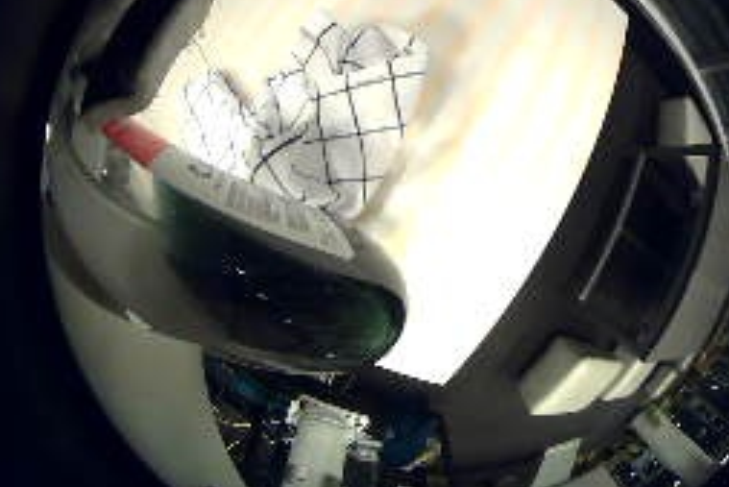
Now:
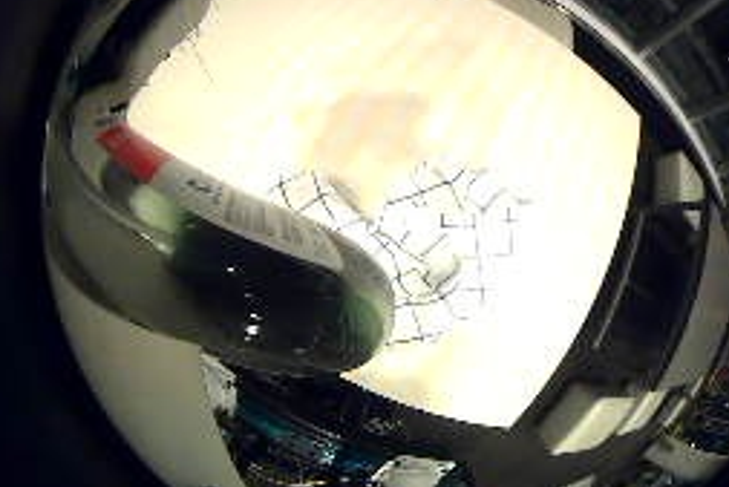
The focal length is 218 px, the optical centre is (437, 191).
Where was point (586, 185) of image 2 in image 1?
[536, 66]
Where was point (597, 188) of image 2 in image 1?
[555, 73]
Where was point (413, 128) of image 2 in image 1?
[307, 11]
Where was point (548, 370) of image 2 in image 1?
[482, 314]
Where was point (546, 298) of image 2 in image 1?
[469, 208]
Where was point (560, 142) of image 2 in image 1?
[496, 14]
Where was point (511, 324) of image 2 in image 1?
[417, 239]
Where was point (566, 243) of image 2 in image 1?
[501, 134]
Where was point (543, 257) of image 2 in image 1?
[463, 150]
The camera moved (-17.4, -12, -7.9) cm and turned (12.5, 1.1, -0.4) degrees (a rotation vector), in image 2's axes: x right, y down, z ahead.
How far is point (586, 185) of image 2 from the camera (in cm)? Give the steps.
Match in image 1: (536, 66)
Lens distortion: too large to triangulate
Depth by eye ≈ 42.8 cm
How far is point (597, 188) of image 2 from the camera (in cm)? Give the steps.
Match in image 1: (555, 73)
Lens distortion: too large to triangulate
Depth by eye ≈ 43.2 cm
